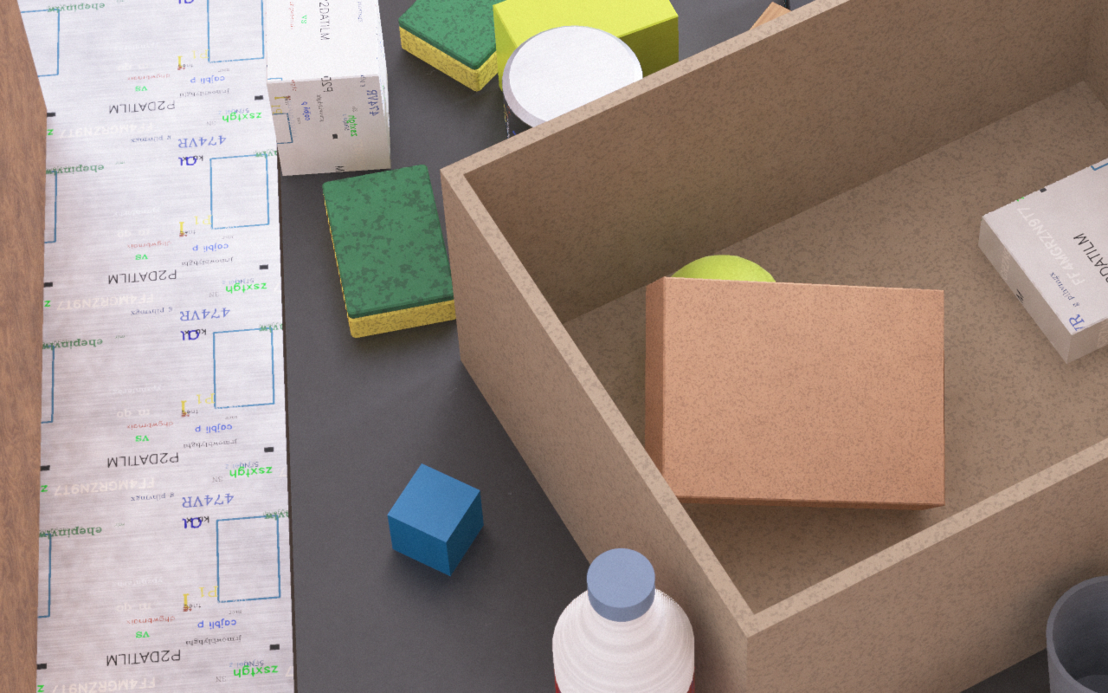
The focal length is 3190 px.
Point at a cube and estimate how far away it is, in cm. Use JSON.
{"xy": [435, 519], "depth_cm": 161.8}
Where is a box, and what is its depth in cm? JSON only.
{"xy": [327, 85], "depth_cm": 172.0}
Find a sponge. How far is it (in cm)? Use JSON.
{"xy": [389, 250], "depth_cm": 172.3}
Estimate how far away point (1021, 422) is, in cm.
167.4
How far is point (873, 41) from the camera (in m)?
1.661
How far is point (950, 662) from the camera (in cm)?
155.6
